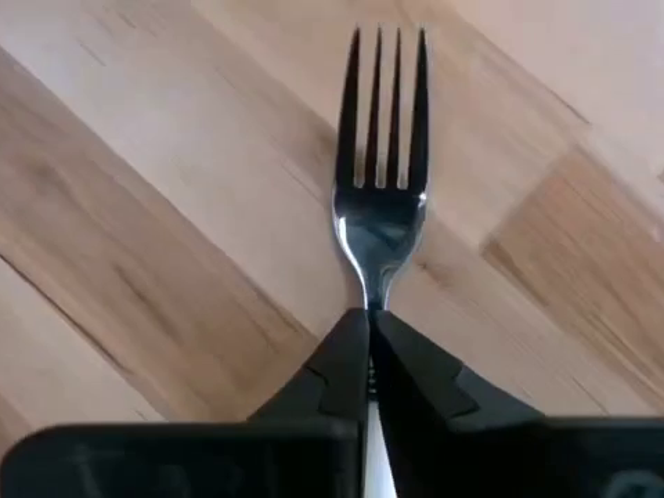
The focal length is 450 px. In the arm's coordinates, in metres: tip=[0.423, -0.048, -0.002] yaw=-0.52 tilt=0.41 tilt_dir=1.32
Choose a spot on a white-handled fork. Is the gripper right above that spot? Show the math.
White-handled fork: at (382, 208)
Going straight down, the gripper lands at: (375, 321)
Error right in the picture ≈ 0.002 m
Error up in the picture ≈ 0.029 m
Picture right, in the arm's axes = (cos(yaw), sin(yaw)) = (cos(-0.52), sin(-0.52)) = (0.868, -0.497)
Picture up, in the arm's axes = (-sin(yaw), cos(yaw)) = (0.497, 0.868)
Move = error right × picture right + error up × picture up = 0.002 × (0.868, -0.497) + 0.029 × (0.497, 0.868) = (0.016, 0.024) m
Goal = tip + move = (0.423, -0.048) + (0.016, 0.024) = (0.439, -0.024) m
Distance to move = √(0.016² + 0.024²) = 0.029 m
Lined up (within 0.02 m)? 0.029 ≥ 0.02, so no
